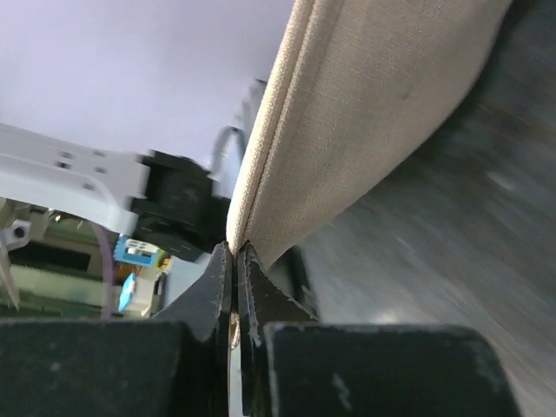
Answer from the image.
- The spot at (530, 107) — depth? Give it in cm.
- 19.6 cm or so.
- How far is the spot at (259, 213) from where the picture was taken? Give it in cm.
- It's 14.0 cm away.
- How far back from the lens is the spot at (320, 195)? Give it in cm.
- Roughly 17.5 cm.
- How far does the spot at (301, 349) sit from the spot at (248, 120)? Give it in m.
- About 0.598 m.
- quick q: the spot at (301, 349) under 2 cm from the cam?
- no
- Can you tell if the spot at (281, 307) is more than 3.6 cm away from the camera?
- yes
